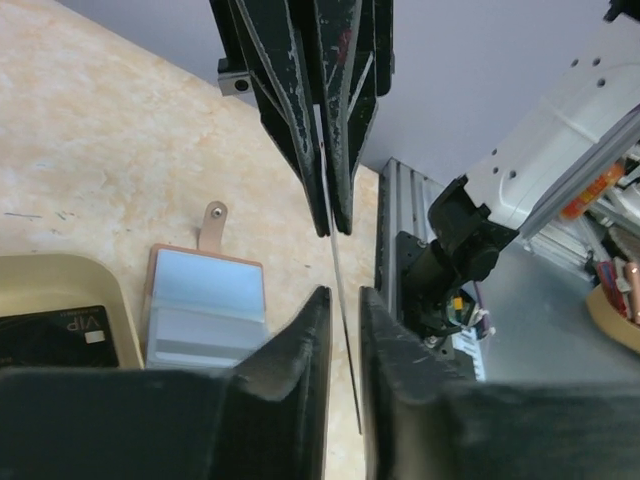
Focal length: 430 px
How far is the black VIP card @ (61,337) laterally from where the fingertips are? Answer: I'd say 192 millimetres left.
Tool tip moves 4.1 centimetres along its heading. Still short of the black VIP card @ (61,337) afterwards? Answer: Yes.
